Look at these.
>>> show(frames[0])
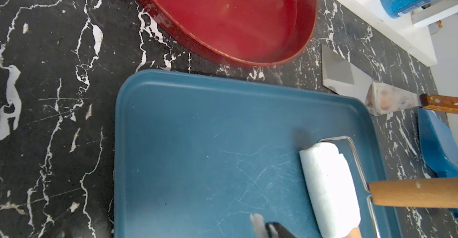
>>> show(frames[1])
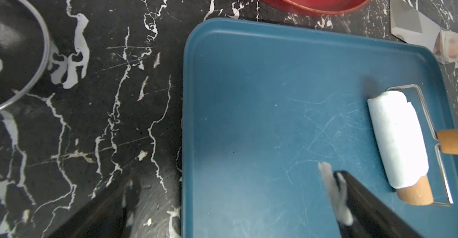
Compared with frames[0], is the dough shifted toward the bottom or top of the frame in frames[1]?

Top.

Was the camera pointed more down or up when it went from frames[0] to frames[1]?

Down.

